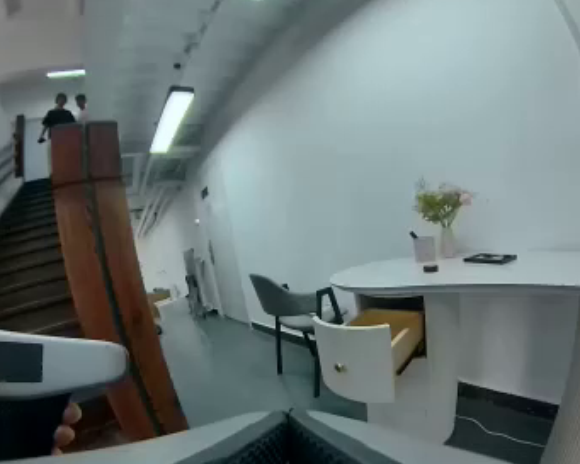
How far is the spot at (295,148) from me, looking through this camera in meters?
About 1.98 meters.
What's the distance to the spot at (148,350) from the camera position in meters?
Maybe 0.53 meters.
Depth reading at the spot at (165,152) in meters?
Estimated at 3.27 meters.
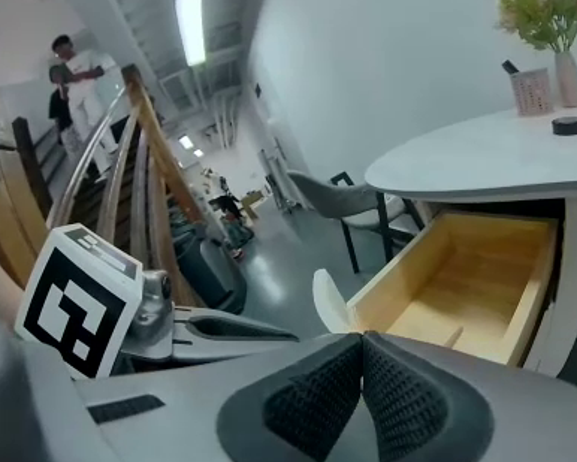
How far is the spot at (363,365) from me, looking through this camera in meters?
About 0.09 meters.
What's the distance to the spot at (407,352) from the camera position in meters?
Maybe 0.07 meters.
Depth reading at the spot at (423,82) in meters?
Estimated at 0.68 meters.
